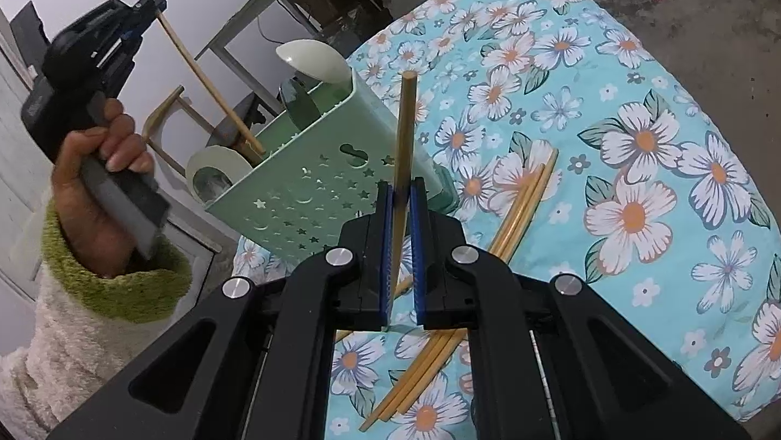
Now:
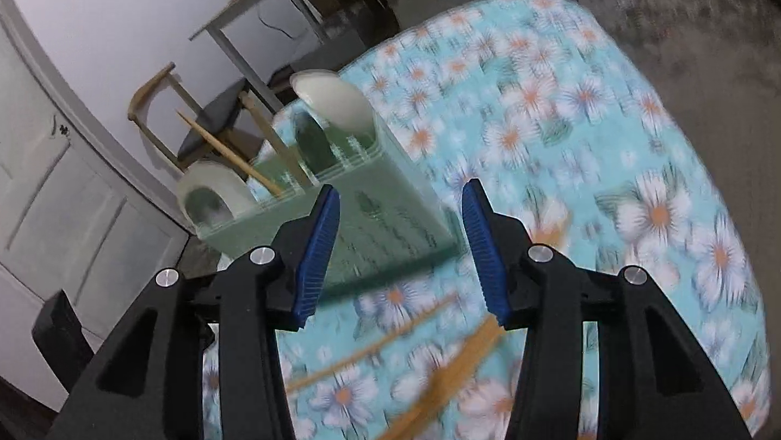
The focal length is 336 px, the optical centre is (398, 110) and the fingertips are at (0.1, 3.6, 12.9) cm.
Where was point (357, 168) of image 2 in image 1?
[333, 113]
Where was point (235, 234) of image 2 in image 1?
[234, 199]
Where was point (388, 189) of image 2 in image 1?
[369, 136]
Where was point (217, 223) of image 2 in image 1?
[220, 195]
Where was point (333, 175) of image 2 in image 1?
[314, 125]
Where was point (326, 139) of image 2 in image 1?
[311, 101]
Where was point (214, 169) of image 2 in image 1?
[217, 149]
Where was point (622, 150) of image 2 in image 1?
[601, 87]
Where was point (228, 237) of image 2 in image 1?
[228, 204]
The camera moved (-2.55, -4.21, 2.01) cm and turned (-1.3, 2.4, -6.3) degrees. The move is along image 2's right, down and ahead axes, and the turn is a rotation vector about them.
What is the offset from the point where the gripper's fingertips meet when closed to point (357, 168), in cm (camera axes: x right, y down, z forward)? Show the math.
In image 1: (333, 113)
Lens distortion: small
With the camera's turn undone = (333, 113) rotated by (1.3, -2.4, 6.3) degrees = (319, 97)
Parallax in y = 97 - 168 = -71 px
Pixels from centre = 97 - 110 = -13 px
Depth = (focal length * move down - pixels from centre * move ahead) / parallax = (336 * (-4.21) - (-13) * 2.01) / (-71) = (-1414.56 - (-26.13)) / (-71) = -1388.43 / (-71) = 19.6 cm
Right of the camera = (x - centre x) * depth / focal length = (357 - 398) * 19.6 / 336 = -2.4 cm
Down from the camera = (y - centre y) * depth / focal length = (168 - 110) * 19.6 / 336 = 3.4 cm
From the fingertips = (right, down, depth) - fingertips = (-2.4, 3.4, 19.6) - (0.1, 3.6, 12.9) = (-2.5, -0.2, 6.7) cm
Between the fingers? no
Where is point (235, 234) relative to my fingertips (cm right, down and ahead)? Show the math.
In image 1: (234, 199)
Lens distortion: too large to triangulate
Estimated depth ≈ 22.8 cm
Right of the camera ≈ -12.8 cm
Down from the camera ≈ 9.8 cm
From the fingertips = (right, down, depth) - fingertips = (-12.8, 9.8, 22.8) - (0.1, 3.6, 12.9) = (-12.9, 6.2, 9.9) cm
Between the fingers? no
